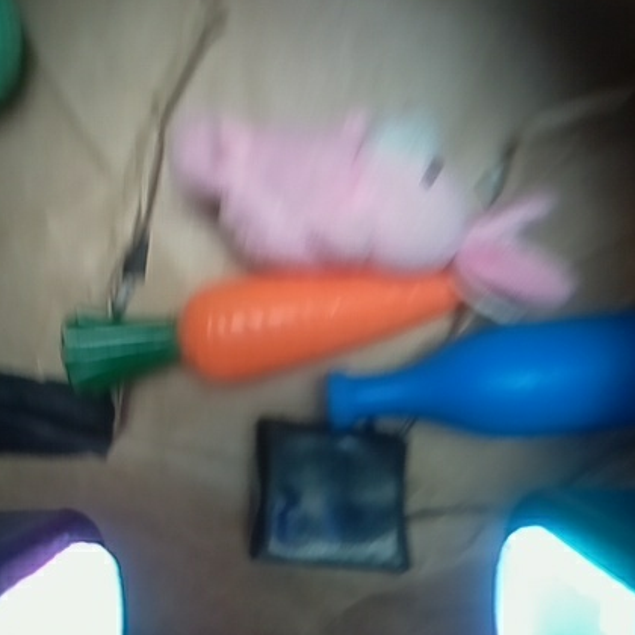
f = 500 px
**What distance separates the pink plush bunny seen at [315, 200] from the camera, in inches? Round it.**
Depth: 5 in.

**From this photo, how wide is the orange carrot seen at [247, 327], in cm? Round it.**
Looks like 2 cm.

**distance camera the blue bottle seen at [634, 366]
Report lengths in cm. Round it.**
13 cm from the camera.

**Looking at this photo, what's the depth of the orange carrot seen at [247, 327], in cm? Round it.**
It's roughly 14 cm from the lens.

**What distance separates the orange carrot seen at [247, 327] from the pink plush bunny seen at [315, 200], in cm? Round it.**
approx 4 cm

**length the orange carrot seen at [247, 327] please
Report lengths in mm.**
It measures roughly 78 mm.

